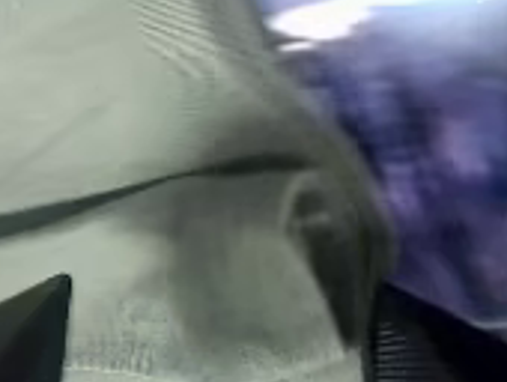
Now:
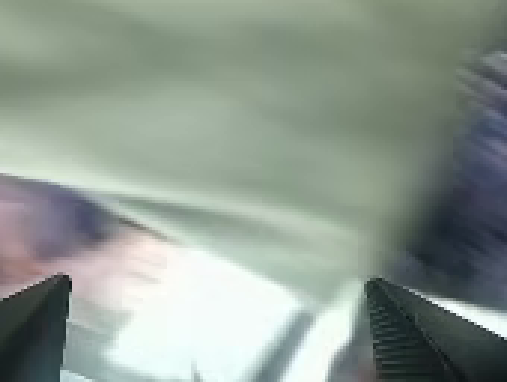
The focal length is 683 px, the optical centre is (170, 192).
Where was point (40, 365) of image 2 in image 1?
on the gripper
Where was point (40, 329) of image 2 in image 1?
on the gripper
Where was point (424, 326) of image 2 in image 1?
on the gripper
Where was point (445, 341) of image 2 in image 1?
on the gripper
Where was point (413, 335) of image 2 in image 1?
on the gripper
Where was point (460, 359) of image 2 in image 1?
on the gripper
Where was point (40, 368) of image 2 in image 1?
on the gripper
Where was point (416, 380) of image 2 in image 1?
on the gripper
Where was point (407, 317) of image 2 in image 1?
on the gripper
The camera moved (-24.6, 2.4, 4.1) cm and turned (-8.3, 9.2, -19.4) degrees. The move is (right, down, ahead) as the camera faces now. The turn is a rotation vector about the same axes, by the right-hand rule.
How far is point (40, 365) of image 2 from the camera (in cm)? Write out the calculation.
In image 1: it moves with the camera, so can't triangulate
Depth ~ 15.1 cm
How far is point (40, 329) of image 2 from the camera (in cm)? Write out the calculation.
In image 1: it moves with the camera, so can't triangulate
Depth ~ 14.9 cm
